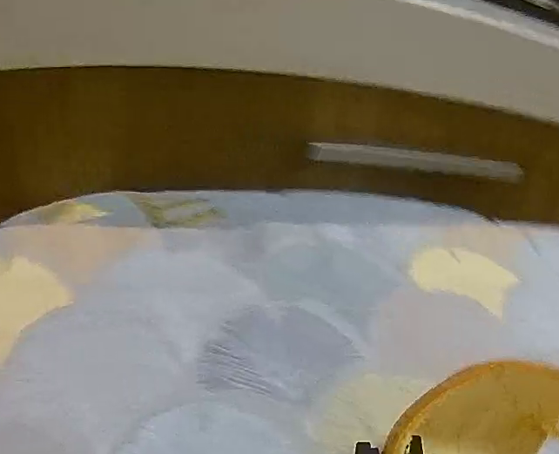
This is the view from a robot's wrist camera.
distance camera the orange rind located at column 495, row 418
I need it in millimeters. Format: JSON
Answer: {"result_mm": 125}
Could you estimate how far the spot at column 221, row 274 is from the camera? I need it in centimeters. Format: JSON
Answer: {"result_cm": 20.2}
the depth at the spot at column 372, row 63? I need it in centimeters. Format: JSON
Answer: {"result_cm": 27.0}
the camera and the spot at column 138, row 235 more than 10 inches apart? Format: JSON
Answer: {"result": false}
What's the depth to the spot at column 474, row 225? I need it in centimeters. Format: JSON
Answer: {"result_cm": 26.9}
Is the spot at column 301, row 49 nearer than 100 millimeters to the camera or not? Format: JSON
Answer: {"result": false}
